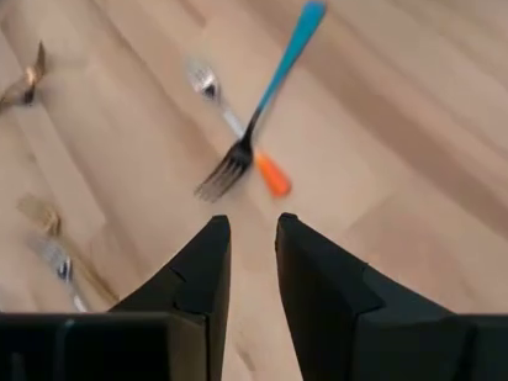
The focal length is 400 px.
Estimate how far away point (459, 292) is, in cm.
27.1
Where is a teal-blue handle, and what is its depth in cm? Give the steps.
Position in the image: (313, 11)
Edges: (267, 103), (319, 0)
Span in the image = sqrt((319 - 267)^2 + (103 - 0)^2) = 115 px
Real span ≈ 10.3 cm
Depth = focal length * real span / span in the image = 400 * 10.3 / 115 = 35.8 cm
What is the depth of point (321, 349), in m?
0.078
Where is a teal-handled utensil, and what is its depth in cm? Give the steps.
Position in the image: (234, 165)
Edges: (210, 200), (324, 6)
Span in the image = sqrt((324 - 210)^2 + (200 - 6)^2) = 225 px
Real span ≈ 20.2 cm
Depth = focal length * real span / span in the image = 400 * 20.2 / 225 = 35.9 cm
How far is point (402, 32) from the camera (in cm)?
31.9
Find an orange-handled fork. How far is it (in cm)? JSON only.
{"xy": [201, 77], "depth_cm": 39.9}
